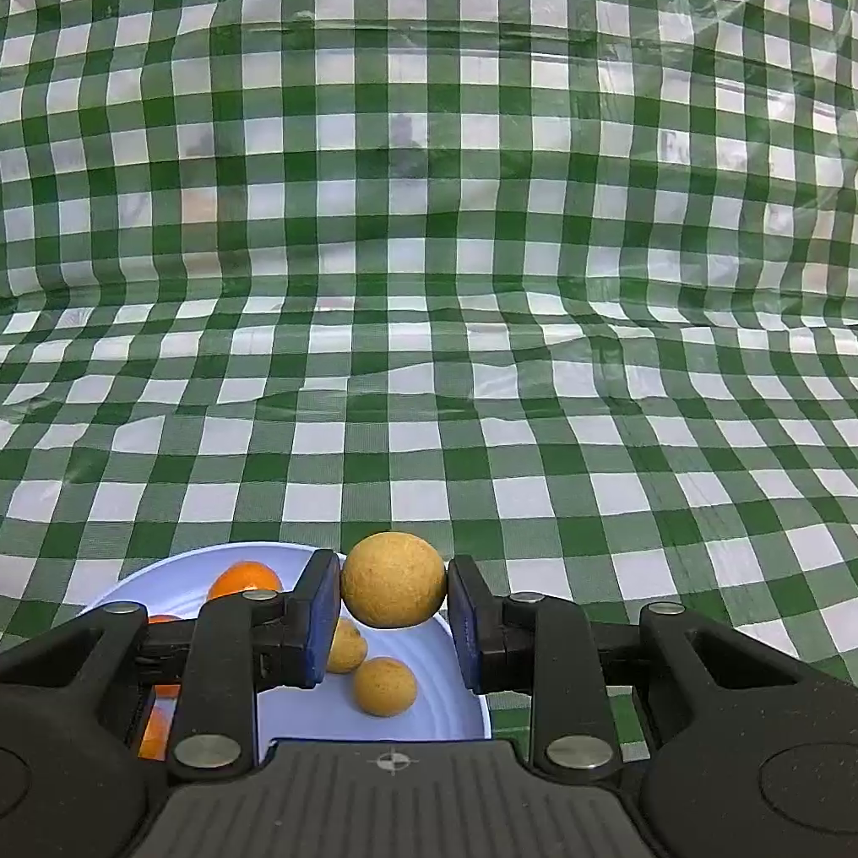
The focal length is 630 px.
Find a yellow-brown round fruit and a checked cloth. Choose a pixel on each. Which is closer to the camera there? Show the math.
Yellow-brown round fruit: at (393, 583), depth ~ 13.7 cm
Checked cloth: at (571, 225), depth ~ 55.0 cm
Comparison: 13.7 < 55.0
Closer: yellow-brown round fruit
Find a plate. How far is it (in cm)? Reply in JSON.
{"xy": [449, 713], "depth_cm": 25.5}
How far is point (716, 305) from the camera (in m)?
0.57
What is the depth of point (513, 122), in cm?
50.6
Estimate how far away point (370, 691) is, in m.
0.26
